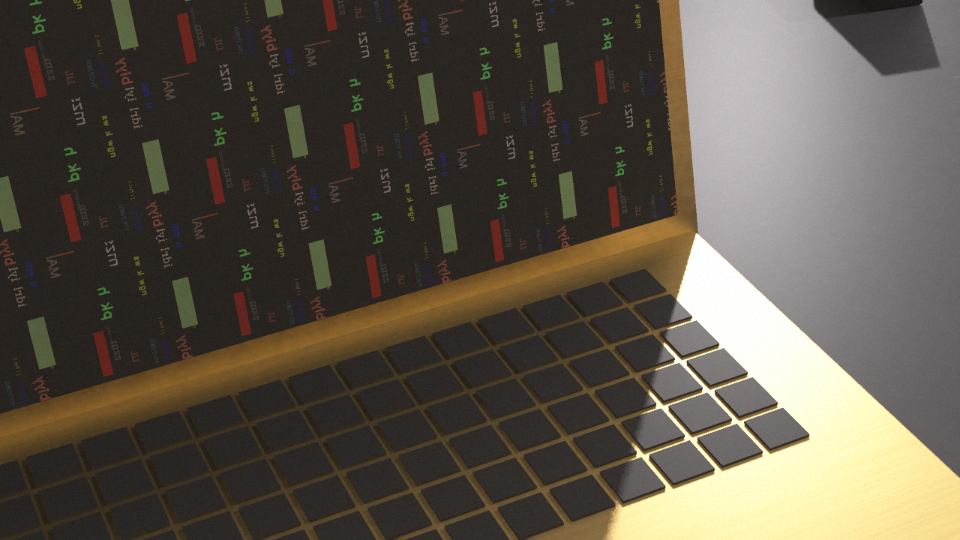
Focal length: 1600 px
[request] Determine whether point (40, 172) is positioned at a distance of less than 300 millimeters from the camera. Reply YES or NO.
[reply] NO
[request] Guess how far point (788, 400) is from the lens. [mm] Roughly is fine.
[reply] approx. 564 millimeters
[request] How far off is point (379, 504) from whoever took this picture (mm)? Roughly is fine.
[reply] approx. 524 millimeters
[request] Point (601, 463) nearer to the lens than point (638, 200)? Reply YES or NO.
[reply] YES
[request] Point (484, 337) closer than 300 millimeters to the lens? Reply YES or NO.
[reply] NO
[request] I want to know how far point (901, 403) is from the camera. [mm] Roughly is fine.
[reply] approx. 580 millimeters
